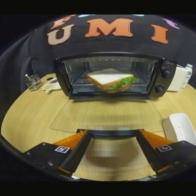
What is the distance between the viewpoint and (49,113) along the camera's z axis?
29.7cm

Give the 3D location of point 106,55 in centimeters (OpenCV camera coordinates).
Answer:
(1.8, -12.7, 20.9)

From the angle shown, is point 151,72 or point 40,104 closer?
point 151,72

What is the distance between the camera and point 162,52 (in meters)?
0.48

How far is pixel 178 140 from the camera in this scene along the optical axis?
0.365 ft

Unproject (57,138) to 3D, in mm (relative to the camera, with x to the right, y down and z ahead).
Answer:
(-123, 128, 214)

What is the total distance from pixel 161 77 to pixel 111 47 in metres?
0.52

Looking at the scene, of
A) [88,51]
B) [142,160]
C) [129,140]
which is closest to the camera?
[142,160]

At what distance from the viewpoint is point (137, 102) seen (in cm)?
29.3

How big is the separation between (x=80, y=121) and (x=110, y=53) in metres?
0.23

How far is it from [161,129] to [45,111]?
1.362 feet

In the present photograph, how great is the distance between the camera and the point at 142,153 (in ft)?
0.49

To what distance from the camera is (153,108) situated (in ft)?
0.85

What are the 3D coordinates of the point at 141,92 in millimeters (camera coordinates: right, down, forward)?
(147, -22, 277)

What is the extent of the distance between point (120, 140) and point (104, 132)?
6.2 cm

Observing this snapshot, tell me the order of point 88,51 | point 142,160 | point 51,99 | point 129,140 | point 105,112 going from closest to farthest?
point 142,160 → point 129,140 → point 105,112 → point 51,99 → point 88,51

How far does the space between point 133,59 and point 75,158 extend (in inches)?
10.48

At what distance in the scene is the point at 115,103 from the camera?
300mm

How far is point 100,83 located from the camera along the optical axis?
0.23 meters

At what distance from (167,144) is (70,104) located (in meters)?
0.31

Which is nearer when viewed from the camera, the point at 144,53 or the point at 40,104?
the point at 144,53

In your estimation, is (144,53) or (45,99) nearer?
(144,53)

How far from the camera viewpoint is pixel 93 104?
307 mm
